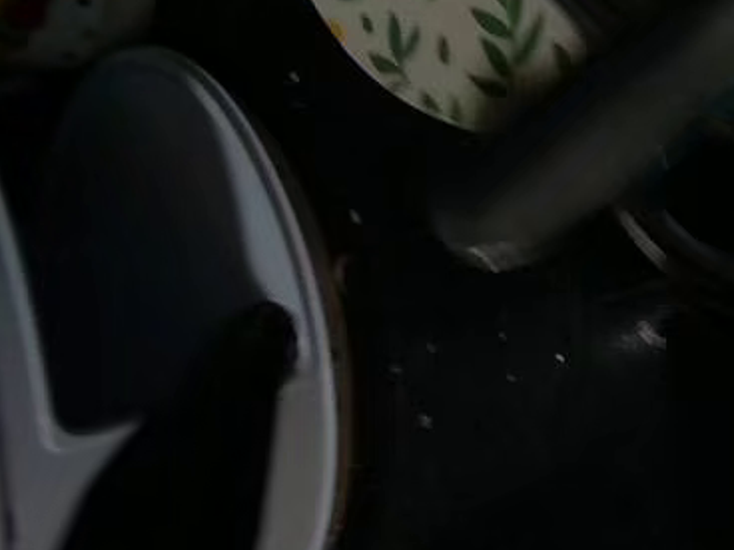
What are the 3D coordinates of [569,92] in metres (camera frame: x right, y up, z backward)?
(0.029, 0.026, -0.111)

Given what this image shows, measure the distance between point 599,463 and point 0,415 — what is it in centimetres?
13.6

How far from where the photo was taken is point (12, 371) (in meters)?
0.187

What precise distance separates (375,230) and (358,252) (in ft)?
0.035

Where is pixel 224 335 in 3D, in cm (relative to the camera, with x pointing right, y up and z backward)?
(-1.7, -0.7, -10.1)

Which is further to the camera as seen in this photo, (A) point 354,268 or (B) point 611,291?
(A) point 354,268

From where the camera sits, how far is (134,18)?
1.033ft

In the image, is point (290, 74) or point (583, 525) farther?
point (290, 74)

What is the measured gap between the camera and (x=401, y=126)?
0.228 m

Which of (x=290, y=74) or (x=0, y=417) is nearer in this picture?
(x=0, y=417)

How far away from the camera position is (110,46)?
32.1 centimetres

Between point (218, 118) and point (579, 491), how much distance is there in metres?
0.160

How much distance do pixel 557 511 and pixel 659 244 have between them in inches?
2.99

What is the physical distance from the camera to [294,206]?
9.86 inches

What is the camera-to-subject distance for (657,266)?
0.166 metres

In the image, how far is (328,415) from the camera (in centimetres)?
24.1

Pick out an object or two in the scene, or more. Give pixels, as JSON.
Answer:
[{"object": "white lids", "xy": [172, 279]}]

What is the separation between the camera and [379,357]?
244 mm
